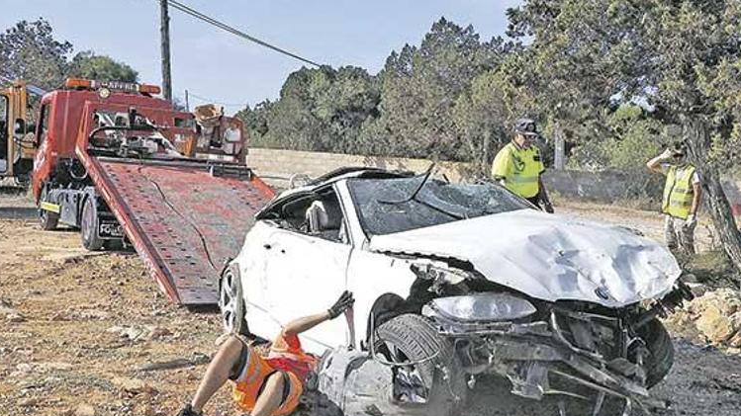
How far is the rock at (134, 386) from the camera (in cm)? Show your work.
Edges: (111, 382), (157, 390)
Real span ≈ 29.8 cm
Span in the image = √((157 − 111)² + (390 − 382)²) = 47 px
Focal length ≈ 900 px
Distance from the camera = focal length × real span ÷ span in the image = 900 × 29.8 ÷ 47 = 570.6 cm
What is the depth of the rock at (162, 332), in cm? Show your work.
Edges: (147, 335), (173, 333)
Real span ≈ 22.1 cm
Span in the image = √((173 − 147)² + (335 − 333)²) = 26 px
Distance from the camera = focal length × real span ÷ span in the image = 900 × 22.1 ÷ 26 = 765.0 cm
